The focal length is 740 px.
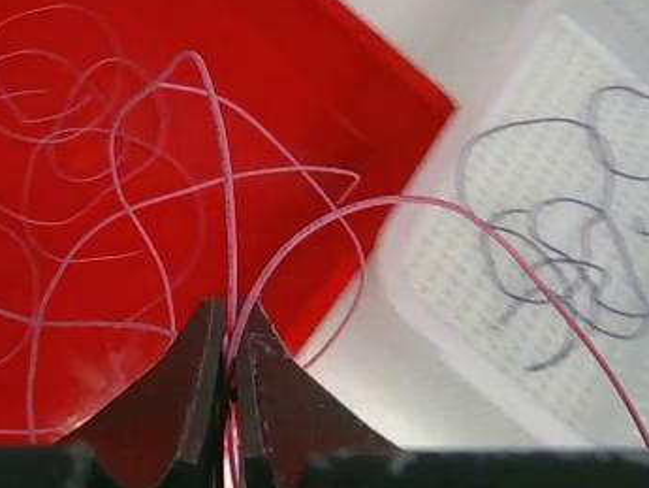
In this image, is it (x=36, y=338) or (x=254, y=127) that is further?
(x=254, y=127)

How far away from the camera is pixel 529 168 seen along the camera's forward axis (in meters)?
0.555

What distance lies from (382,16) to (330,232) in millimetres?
185

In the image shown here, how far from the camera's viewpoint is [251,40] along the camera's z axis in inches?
19.35

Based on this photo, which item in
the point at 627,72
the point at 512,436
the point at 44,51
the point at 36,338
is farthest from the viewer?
the point at 627,72

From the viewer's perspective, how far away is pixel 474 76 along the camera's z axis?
1.815ft

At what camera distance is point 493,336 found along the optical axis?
52.0 cm

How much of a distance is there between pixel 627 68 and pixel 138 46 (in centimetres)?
38.5

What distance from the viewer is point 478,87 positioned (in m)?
0.433

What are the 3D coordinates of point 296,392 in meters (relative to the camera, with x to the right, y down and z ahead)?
(-0.004, 0.019, 0.094)

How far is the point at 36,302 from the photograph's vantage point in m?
0.418

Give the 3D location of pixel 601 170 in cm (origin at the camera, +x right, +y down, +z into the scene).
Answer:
(20.3, -5.5, 57.8)

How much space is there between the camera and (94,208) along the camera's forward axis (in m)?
0.439

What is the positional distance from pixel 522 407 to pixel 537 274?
157 millimetres

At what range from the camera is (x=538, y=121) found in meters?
0.566

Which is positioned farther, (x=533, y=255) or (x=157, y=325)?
(x=533, y=255)

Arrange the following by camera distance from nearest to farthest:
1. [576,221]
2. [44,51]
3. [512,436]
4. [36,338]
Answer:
1. [36,338]
2. [44,51]
3. [512,436]
4. [576,221]

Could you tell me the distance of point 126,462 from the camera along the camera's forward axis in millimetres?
68

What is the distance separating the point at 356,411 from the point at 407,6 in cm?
29.4

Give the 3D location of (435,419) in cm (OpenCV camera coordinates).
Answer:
(7.0, 11.8, 50.2)

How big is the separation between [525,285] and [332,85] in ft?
0.645

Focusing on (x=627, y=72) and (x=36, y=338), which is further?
(x=627, y=72)

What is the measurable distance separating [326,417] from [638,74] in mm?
593
